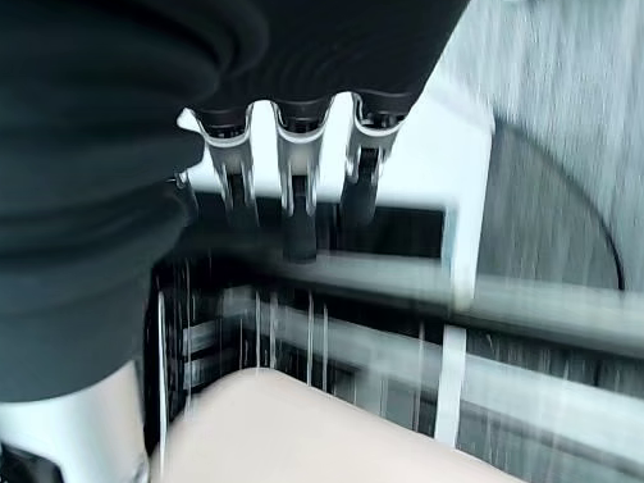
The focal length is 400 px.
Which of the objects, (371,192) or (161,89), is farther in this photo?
(371,192)

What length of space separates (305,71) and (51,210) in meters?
0.052

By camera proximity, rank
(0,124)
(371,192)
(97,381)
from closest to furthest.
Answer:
(0,124) < (97,381) < (371,192)

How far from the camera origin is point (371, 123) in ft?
0.427

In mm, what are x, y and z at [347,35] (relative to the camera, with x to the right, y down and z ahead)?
(4, -35, 72)

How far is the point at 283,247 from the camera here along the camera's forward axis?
0.616 feet

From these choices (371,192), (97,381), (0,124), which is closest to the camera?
(0,124)

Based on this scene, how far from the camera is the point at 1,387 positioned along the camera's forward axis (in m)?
0.054

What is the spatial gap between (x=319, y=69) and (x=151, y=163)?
40 millimetres

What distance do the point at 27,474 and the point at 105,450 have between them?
13 mm

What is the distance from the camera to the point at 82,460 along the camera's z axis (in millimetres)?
65

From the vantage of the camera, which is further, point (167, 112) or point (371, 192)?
point (371, 192)

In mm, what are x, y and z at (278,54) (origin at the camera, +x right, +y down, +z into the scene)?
(-8, -32, 72)

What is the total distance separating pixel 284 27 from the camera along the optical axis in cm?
6.4

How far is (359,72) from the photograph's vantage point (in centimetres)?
8.3

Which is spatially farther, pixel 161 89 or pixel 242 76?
pixel 242 76

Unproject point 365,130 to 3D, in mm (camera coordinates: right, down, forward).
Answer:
(14, -36, 137)

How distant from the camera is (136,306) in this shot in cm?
6.3

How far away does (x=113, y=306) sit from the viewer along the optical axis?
5.8 centimetres

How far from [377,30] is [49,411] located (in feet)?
0.270

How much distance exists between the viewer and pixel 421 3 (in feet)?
0.223
